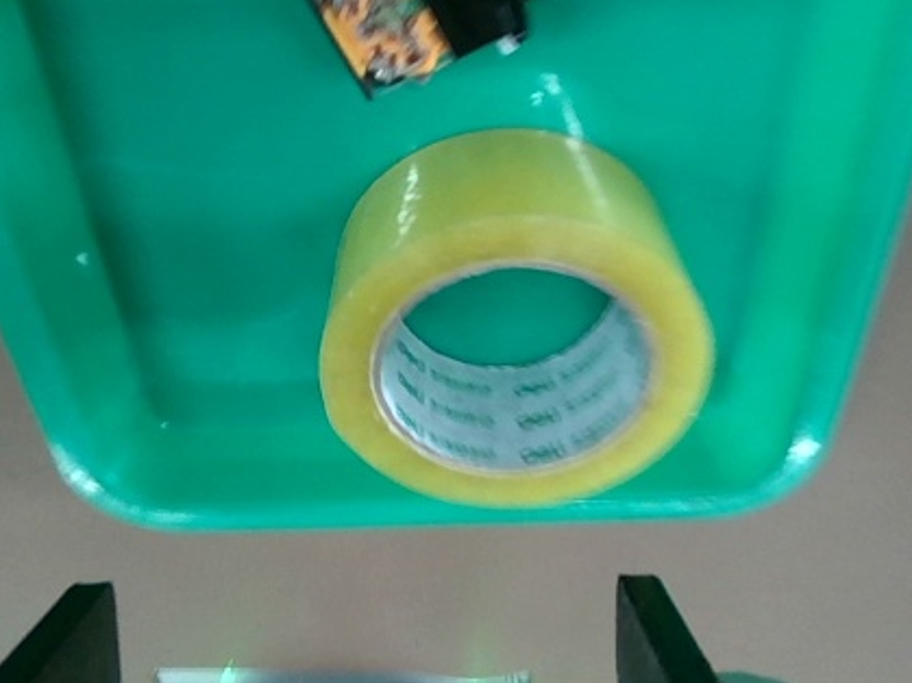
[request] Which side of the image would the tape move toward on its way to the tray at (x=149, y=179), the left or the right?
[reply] Left
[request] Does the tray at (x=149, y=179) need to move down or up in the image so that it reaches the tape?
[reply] Down
